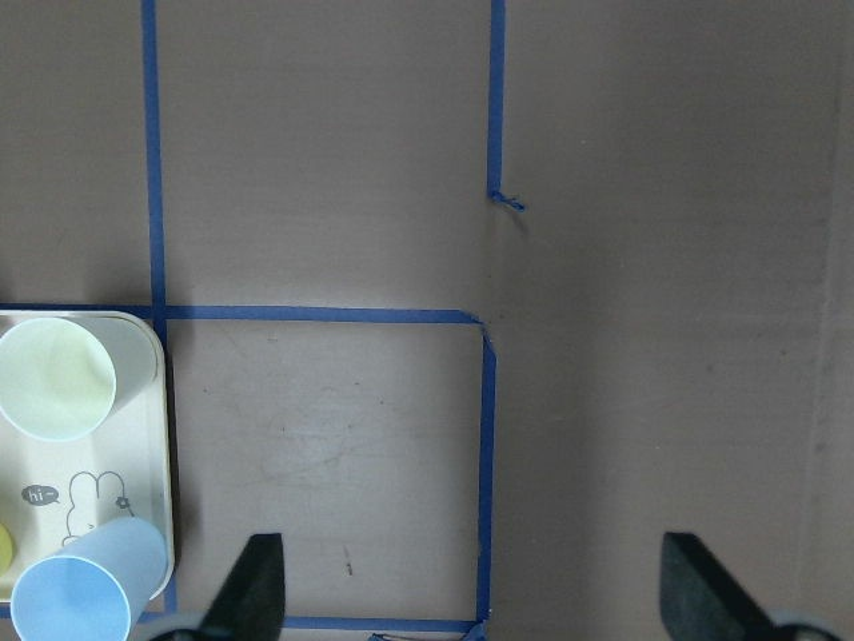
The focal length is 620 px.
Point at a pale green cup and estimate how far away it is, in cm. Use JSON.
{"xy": [52, 379], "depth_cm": 44.0}
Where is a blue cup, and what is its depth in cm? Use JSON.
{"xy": [80, 602], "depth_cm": 43.6}
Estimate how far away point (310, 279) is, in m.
0.44
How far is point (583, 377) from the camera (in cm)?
44.9
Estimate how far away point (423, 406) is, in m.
0.45
